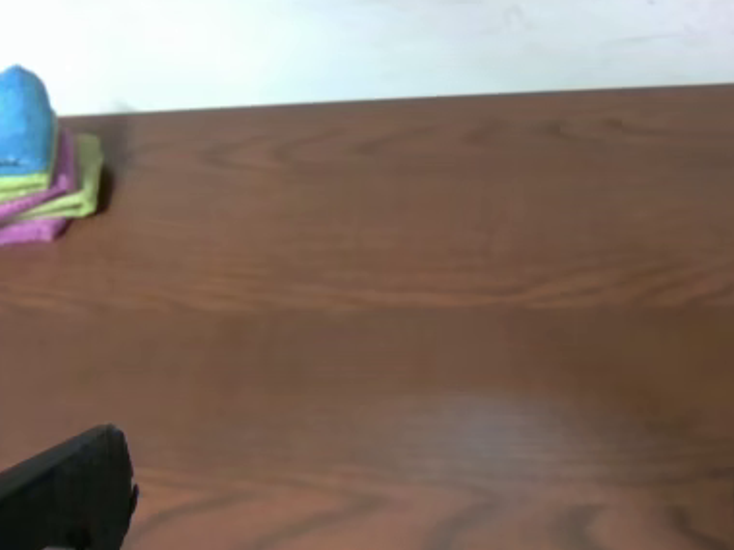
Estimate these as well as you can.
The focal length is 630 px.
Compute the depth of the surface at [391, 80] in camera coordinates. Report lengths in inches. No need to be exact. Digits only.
32
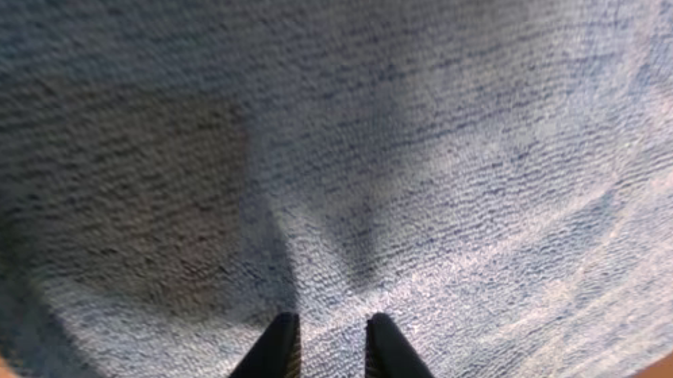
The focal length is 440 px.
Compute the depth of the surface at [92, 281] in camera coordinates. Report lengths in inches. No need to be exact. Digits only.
3
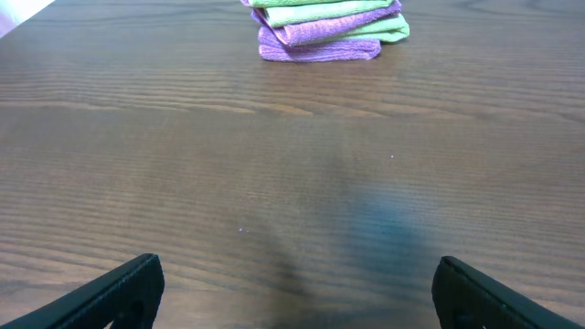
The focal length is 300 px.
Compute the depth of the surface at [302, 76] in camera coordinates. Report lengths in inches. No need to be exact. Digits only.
14
